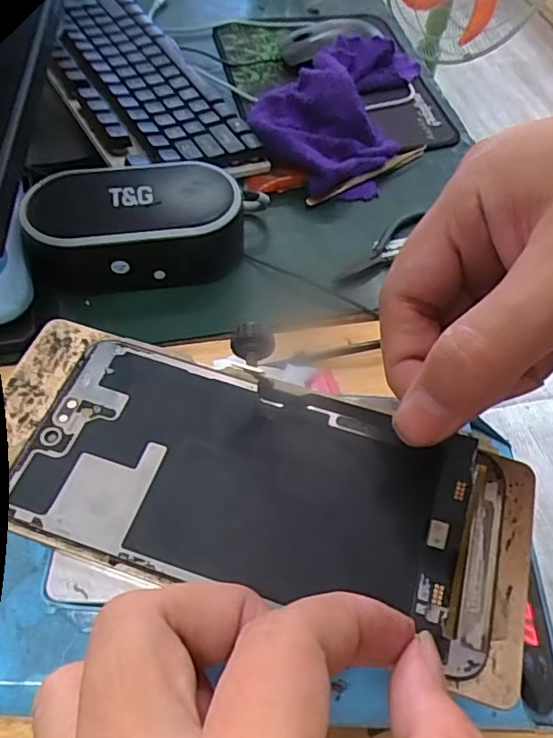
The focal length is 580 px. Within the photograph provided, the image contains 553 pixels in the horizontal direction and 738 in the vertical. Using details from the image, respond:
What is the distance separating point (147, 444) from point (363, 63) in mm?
500

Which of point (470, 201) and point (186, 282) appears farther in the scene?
point (186, 282)

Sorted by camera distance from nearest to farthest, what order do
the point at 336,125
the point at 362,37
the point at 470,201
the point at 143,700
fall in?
the point at 143,700
the point at 470,201
the point at 336,125
the point at 362,37

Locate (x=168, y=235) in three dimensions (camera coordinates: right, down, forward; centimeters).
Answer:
(-7.0, -8.7, 37.4)

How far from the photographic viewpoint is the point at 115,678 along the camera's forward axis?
0.405 ft

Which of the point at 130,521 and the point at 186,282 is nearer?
the point at 130,521

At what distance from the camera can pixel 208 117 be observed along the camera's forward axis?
48.7 centimetres

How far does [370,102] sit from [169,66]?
190 mm

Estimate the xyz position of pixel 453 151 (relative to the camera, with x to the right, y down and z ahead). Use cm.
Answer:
(16.0, -19.7, 52.4)

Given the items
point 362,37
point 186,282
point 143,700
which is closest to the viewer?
point 143,700

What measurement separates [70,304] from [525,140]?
12.70 inches

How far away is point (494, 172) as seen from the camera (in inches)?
6.66

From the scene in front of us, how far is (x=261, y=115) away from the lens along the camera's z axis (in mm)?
503

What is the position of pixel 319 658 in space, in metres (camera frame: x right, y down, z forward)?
(0.009, 0.062, 0.123)

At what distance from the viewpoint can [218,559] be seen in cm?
17.8

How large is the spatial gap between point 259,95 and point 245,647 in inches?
20.50

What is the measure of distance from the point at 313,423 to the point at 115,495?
0.235 ft

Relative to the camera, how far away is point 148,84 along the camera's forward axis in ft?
1.656

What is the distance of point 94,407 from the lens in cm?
20.4

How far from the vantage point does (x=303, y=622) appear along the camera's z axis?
13.2 centimetres

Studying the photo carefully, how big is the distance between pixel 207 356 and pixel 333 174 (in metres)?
0.188

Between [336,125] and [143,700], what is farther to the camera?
[336,125]

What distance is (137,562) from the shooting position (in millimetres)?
176
